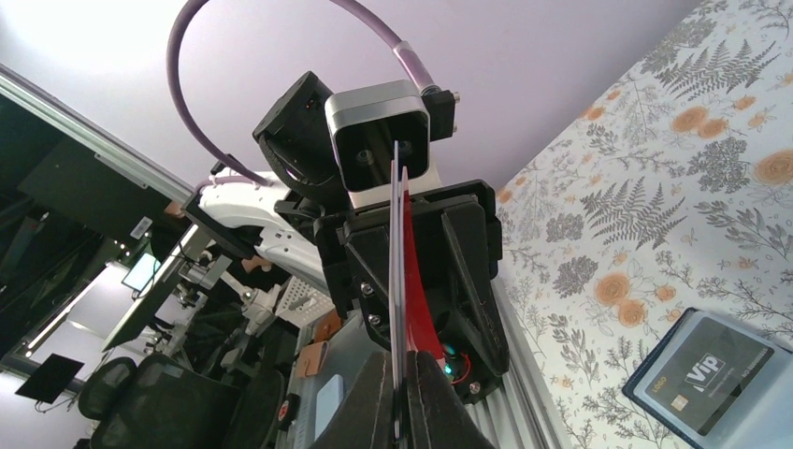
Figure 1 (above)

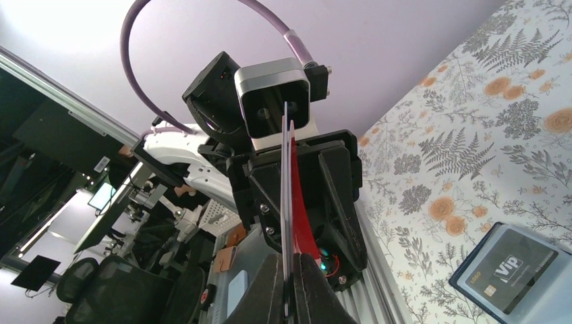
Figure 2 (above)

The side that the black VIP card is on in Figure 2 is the right.
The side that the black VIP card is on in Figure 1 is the right.
